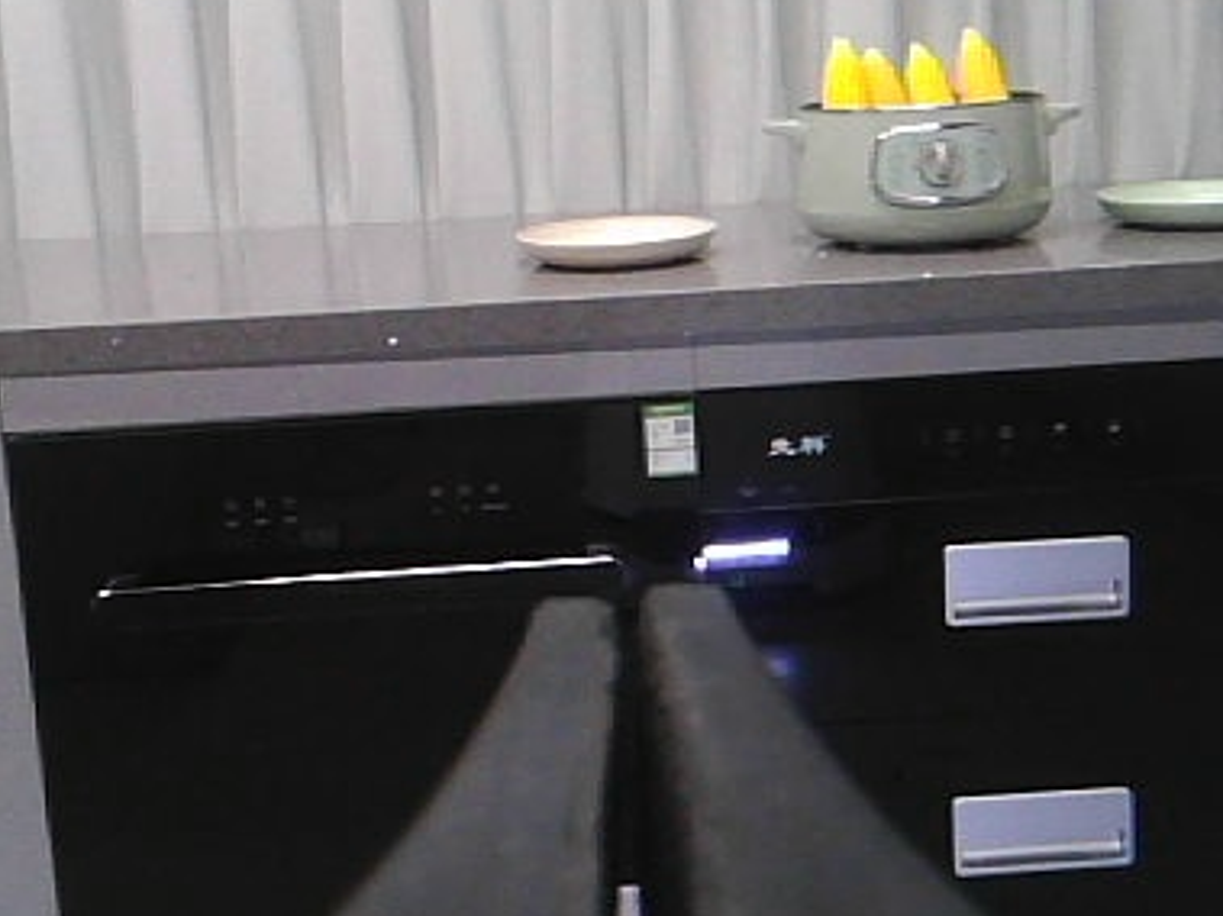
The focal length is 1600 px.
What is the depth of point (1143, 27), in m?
1.96
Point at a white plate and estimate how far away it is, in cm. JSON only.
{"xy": [627, 240], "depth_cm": 159.2}
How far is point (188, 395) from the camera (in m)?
1.35
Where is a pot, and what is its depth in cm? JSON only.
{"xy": [934, 172], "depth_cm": 143.7}
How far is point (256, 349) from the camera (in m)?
1.35
